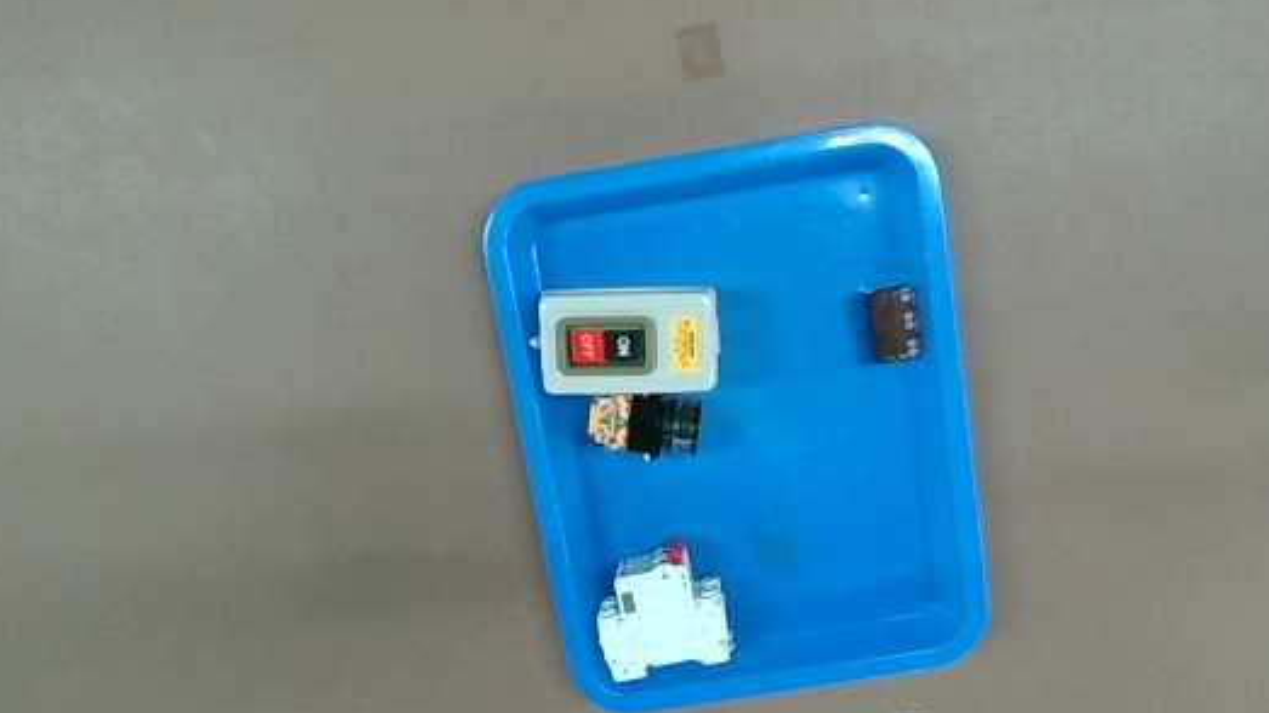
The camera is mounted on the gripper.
> Is the breadth of the blue tray near 823,493 smaller than 60 cm? Answer yes or no.
yes
